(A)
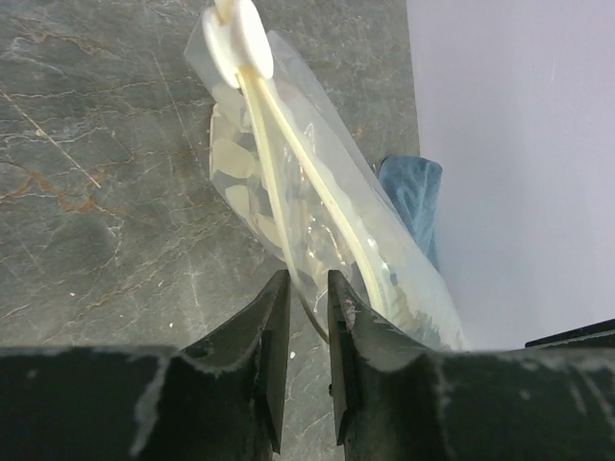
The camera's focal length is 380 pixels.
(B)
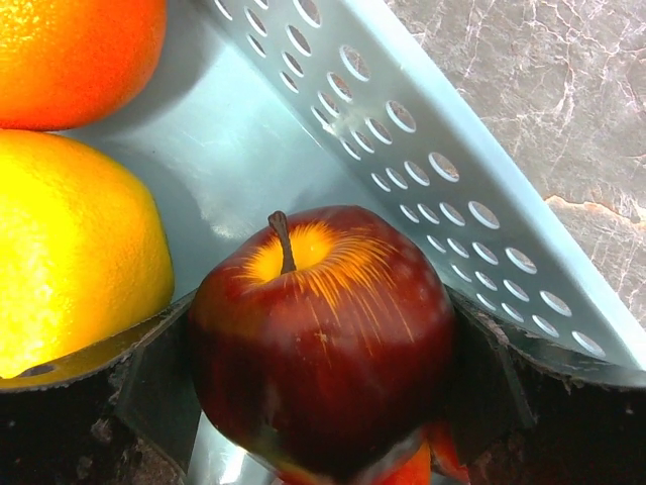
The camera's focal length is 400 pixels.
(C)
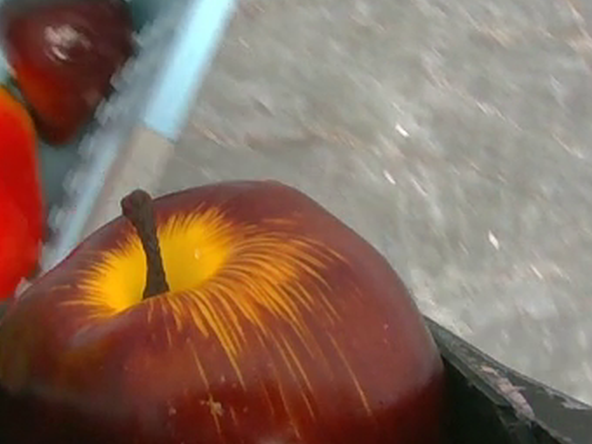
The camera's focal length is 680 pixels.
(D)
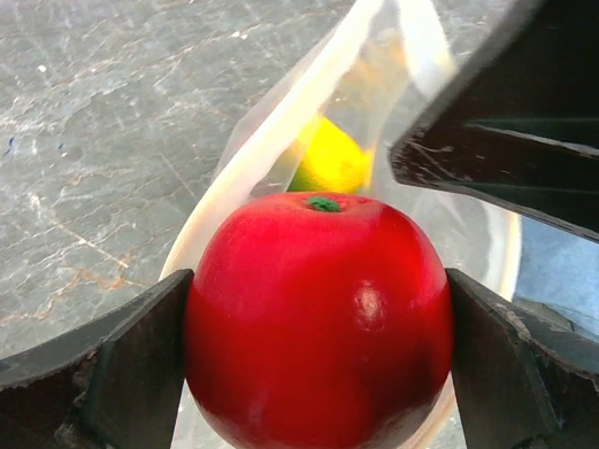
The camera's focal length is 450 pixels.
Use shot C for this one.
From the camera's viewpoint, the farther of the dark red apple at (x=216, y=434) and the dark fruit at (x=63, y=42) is the dark fruit.
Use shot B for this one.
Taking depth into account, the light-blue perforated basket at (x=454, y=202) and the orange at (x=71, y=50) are 102 millimeters apart.
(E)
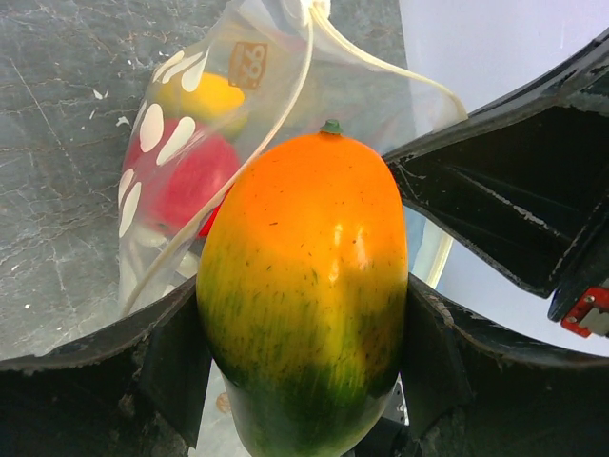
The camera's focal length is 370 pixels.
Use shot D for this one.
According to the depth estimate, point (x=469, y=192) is 133 millimeters from the camera.
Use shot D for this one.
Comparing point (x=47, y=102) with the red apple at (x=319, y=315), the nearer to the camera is the red apple at (x=319, y=315).
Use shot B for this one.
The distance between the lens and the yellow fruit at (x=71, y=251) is 92 millimeters.
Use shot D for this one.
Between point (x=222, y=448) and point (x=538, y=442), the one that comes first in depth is point (x=538, y=442).
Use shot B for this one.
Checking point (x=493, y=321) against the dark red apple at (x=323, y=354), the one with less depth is the dark red apple at (x=323, y=354).
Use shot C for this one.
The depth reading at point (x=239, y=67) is 304 millimeters.
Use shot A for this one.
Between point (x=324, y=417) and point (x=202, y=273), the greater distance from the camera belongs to point (x=324, y=417).
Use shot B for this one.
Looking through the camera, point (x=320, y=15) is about 86 millimeters away.
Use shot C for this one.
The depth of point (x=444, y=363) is 119 millimeters.
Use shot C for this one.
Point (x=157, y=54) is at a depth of 215 millimeters.
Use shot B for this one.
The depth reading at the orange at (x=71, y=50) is 92 millimeters.
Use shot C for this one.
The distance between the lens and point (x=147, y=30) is 242 millimeters.
